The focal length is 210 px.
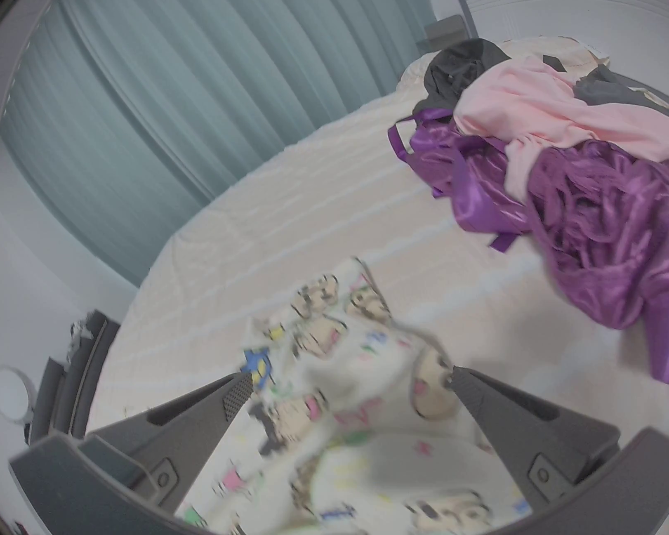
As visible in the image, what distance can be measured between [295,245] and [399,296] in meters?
0.174

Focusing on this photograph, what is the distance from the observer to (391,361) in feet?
0.386

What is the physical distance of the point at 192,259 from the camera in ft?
1.785

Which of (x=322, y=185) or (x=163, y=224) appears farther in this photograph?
(x=163, y=224)

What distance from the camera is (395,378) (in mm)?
110

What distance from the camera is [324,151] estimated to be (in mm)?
541

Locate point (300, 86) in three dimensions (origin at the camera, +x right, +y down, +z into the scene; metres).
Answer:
(-0.194, -0.955, 0.917)

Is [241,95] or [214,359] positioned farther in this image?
[241,95]

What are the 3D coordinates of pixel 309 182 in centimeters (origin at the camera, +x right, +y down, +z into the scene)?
(-5.2, -17.7, 42.8)

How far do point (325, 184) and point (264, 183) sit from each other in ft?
1.140

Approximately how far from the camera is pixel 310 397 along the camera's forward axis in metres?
0.121

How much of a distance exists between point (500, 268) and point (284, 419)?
186mm

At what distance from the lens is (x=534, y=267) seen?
0.119m

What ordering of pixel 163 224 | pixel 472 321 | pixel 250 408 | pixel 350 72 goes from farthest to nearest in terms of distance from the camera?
pixel 163 224 → pixel 350 72 → pixel 250 408 → pixel 472 321

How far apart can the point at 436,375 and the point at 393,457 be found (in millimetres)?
50

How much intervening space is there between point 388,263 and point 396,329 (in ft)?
0.225

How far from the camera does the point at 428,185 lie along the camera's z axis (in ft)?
0.774

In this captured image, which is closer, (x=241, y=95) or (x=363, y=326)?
(x=363, y=326)

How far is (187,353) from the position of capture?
271mm

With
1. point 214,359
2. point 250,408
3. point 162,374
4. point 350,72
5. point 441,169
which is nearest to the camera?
point 250,408

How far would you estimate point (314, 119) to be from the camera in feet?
3.439

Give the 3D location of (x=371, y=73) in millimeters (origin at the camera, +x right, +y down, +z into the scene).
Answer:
(189, -1065, 908)

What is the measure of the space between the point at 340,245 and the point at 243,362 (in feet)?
0.546
